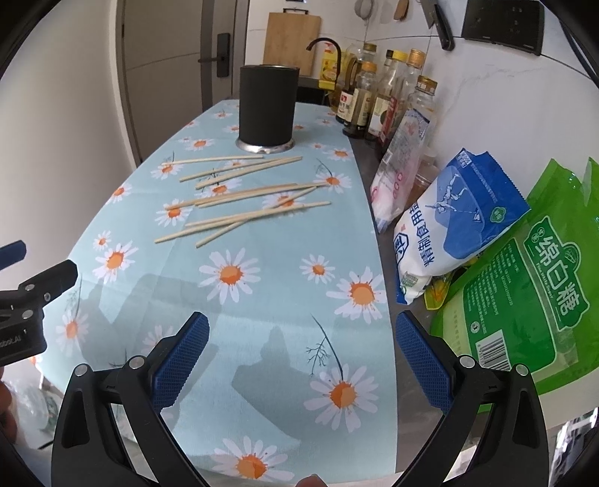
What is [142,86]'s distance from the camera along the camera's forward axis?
0.932 metres

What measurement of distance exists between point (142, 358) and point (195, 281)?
159mm

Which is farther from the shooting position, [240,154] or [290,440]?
[240,154]

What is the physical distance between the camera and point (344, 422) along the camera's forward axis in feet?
0.478

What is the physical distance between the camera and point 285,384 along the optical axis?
165 mm

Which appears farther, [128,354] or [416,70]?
[416,70]

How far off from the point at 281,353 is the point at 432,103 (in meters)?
0.400

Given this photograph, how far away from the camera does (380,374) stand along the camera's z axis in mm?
175

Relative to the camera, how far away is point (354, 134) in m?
0.496

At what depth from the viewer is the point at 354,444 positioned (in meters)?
0.132

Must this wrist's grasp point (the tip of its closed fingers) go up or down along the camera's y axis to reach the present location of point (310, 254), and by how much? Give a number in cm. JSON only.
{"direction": "up", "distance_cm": 3.0}

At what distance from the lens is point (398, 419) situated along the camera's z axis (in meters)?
0.146

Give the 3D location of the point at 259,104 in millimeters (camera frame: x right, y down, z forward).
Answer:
(-68, -245, 334)

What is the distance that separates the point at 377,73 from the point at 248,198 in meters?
0.412

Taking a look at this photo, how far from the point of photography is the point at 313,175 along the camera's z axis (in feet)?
1.186

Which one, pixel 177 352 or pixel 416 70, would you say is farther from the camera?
pixel 416 70

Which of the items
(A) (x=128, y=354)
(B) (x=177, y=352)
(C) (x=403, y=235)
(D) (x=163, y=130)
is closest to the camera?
(B) (x=177, y=352)

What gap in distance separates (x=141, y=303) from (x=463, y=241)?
1.011 ft

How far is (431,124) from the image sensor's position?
178 millimetres

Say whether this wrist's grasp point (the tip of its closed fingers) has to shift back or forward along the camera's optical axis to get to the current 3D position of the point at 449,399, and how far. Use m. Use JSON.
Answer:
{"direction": "back", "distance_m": 0.077}

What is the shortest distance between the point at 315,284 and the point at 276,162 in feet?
0.790

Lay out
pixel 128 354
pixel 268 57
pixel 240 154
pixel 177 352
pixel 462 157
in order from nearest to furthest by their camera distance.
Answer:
pixel 177 352 → pixel 128 354 → pixel 462 157 → pixel 240 154 → pixel 268 57

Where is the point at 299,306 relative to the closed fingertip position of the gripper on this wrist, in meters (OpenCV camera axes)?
(-0.001, 0.018, 0.084)

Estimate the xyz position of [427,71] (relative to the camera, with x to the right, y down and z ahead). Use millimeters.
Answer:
(253, -349, 300)

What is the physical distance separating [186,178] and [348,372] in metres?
0.343

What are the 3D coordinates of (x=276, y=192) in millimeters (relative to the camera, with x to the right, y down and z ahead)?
(-32, -80, 320)

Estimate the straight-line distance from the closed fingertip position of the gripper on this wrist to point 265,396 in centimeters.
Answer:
9.0
